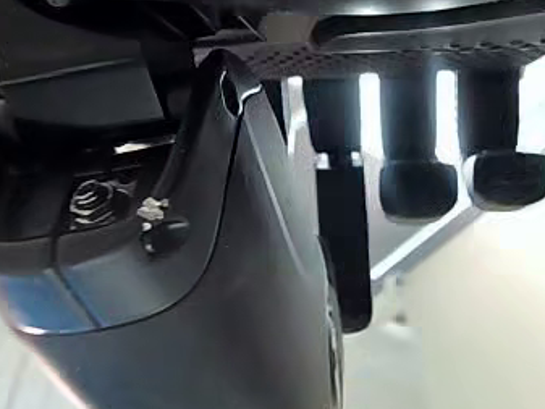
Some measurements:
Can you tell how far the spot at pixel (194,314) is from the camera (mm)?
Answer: 58 millimeters
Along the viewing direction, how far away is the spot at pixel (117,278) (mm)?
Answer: 52 millimeters
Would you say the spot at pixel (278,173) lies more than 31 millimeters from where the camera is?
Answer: Yes
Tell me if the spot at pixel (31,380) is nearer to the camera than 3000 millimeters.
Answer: Yes
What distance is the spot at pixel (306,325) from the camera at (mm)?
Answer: 77 millimeters
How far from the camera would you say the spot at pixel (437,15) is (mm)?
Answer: 63 millimeters
